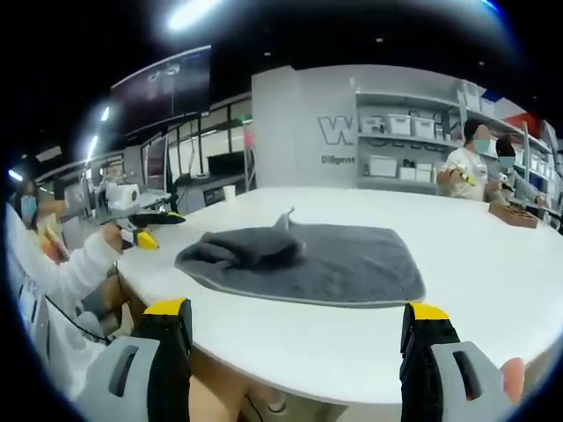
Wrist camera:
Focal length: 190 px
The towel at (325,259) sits 38.6 centimeters from the camera.
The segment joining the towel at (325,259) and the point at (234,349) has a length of 25.9 centimeters.
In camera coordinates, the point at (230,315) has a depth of 25.1 centimeters.
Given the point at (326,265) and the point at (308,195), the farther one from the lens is the point at (308,195).
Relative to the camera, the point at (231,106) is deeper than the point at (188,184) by 107.1 centimeters.
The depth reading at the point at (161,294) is 28.1 centimeters.
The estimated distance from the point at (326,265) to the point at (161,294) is 34.4 centimeters.
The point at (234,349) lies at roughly 19.0 centimeters from the camera.
